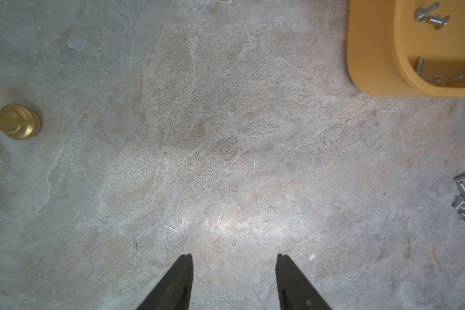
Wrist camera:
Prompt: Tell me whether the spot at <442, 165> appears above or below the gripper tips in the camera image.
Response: above

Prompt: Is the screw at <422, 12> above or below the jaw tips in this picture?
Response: above

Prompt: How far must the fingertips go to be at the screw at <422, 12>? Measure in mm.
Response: 283 mm

